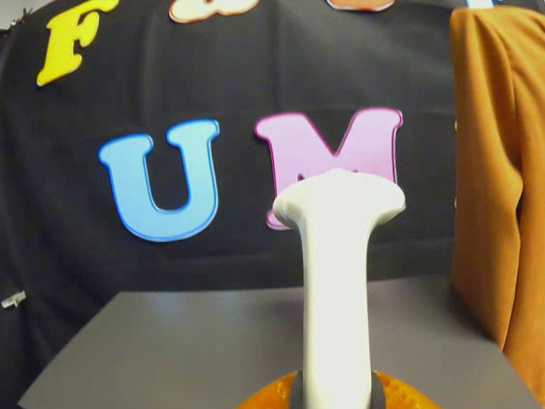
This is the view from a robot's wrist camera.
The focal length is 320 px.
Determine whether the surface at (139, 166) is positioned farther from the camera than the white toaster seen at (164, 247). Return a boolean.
I don't see any white toaster in this image.
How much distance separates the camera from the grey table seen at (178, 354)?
32.1 centimetres or so.
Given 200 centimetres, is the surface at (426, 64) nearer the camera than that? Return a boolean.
true
